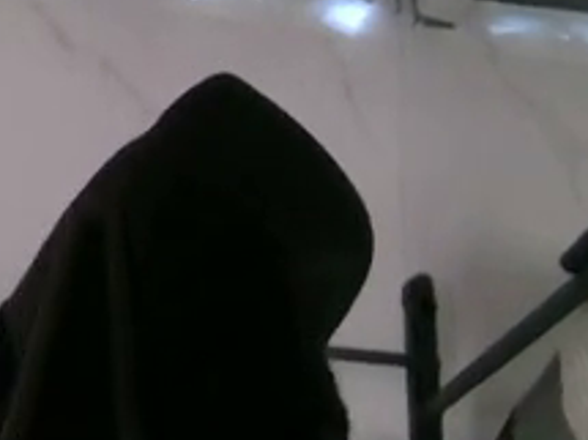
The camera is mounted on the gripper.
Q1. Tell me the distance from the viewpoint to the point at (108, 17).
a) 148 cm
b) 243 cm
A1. a) 148 cm

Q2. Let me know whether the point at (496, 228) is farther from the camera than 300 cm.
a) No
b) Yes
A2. a) No

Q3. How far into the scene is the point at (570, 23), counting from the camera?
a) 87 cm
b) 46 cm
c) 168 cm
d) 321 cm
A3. c) 168 cm

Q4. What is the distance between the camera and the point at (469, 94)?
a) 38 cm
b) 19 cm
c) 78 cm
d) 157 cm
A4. d) 157 cm

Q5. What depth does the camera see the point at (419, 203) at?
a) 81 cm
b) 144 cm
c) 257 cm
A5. b) 144 cm

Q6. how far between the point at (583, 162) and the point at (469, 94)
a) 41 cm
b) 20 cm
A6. b) 20 cm

